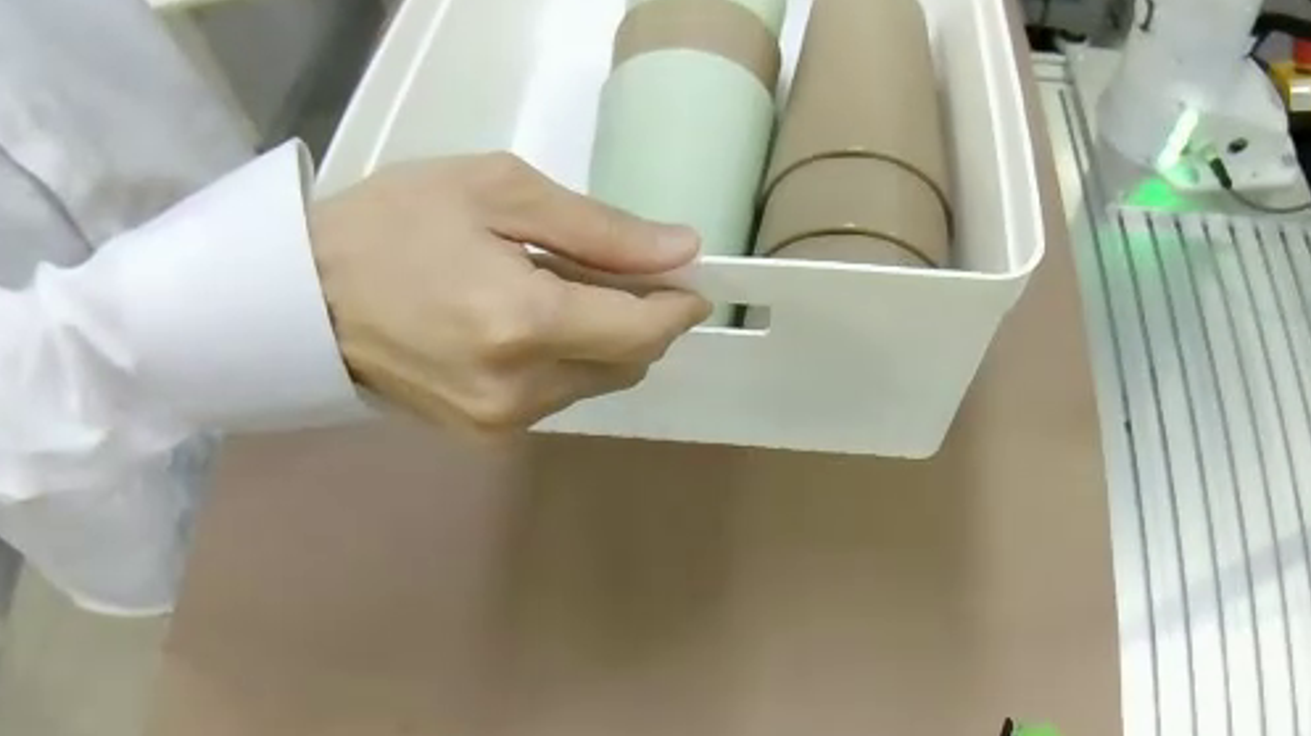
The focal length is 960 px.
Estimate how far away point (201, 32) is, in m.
1.851
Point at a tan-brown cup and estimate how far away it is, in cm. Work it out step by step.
Location: (840, 193)
Edges: (765, 203), (944, 214)
Size in pixels = √((944 - 765)² + (214 - 203)²) = 179 px
Actual size ≈ 7.3 cm
Distance from the camera = focal length × actual size / size in pixels = 960 × 7.3 / 179 = 39.2 cm
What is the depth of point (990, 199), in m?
0.332
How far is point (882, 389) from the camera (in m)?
0.354
